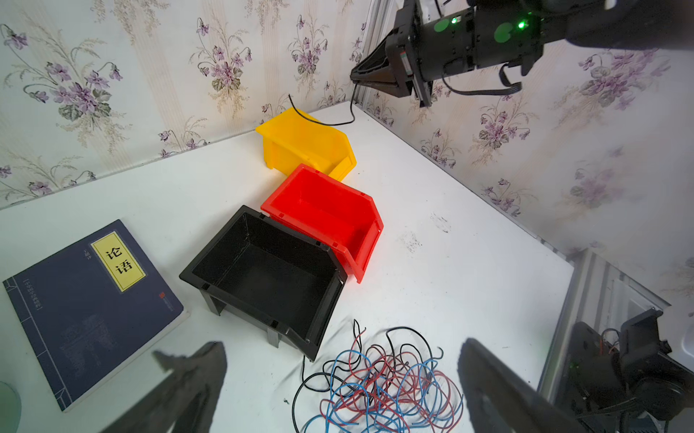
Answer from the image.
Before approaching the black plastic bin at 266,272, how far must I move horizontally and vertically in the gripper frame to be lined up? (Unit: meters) 0.118 meters to the left / 0.159 meters down.
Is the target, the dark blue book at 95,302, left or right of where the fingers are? Left.
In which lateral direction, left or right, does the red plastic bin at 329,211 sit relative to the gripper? Left.
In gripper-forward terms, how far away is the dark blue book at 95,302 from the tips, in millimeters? ~160 millimeters.
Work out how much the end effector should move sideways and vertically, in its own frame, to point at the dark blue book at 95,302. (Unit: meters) 0.306 meters to the left / 0.141 meters down.
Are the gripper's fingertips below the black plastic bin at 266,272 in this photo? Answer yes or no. Yes.
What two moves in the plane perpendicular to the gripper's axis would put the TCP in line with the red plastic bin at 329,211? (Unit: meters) 0.026 meters to the left / 0.118 meters down.
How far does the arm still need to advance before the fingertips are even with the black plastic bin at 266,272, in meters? ~0.235 meters.
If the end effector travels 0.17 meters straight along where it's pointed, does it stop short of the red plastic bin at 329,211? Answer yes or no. Yes.
